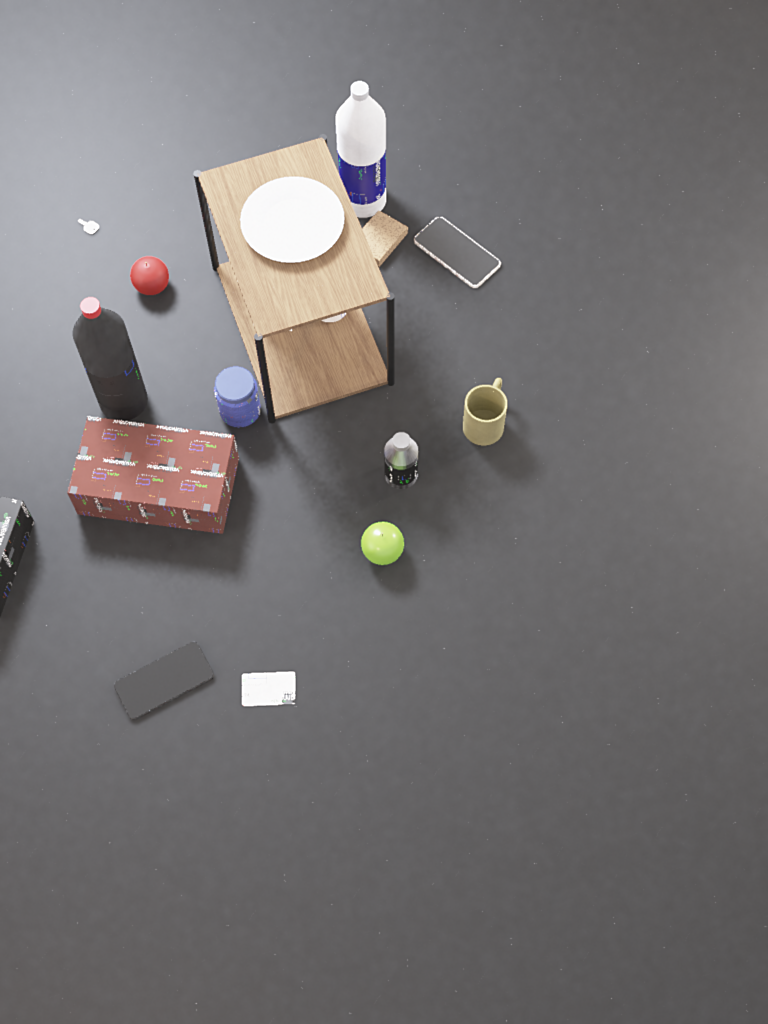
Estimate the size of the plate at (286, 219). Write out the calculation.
True span: about 17.0 cm
Edge pixels: (241, 219), (343, 219)
Span in the image = 343 - 241 = 102 px
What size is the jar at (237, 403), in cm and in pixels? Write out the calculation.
True span: about 10.9 cm
Edge pixels: (231, 367), (242, 426)
Span in the image = sqrt((242 - 231)^2 + (426 - 367)^2) = 60 px
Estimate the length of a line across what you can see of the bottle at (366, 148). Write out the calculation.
True span: about 8.5 cm
Edge pixels: (338, 150), (385, 148)
Span in the image = sqrt((385 - 338)^2 + (150 - 148)^2) = 47 px
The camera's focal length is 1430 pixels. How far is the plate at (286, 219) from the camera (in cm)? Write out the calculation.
Depth = focal length * true span / span in the image = 1430 * 17.0 / 102 = 238.3 cm
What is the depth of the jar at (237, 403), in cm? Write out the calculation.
Depth = focal length * true span / span in the image = 1430 * 10.9 / 60 = 259.8 cm
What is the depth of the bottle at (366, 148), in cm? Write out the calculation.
Depth = focal length * true span / span in the image = 1430 * 8.5 / 47 = 258.6 cm
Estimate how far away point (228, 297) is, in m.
2.66
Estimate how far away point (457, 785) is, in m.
2.28
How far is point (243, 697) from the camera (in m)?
2.34
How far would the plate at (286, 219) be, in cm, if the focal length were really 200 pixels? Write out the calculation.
Depth = focal length * true span / span in the image = 200 * 17.0 / 102 = 33.3 cm
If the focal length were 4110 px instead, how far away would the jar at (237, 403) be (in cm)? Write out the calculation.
Depth = focal length * true span / span in the image = 4110 * 10.9 / 60 = 746.6 cm
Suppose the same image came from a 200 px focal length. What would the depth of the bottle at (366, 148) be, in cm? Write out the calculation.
Depth = focal length * true span / span in the image = 200 * 8.5 / 47 = 36.2 cm
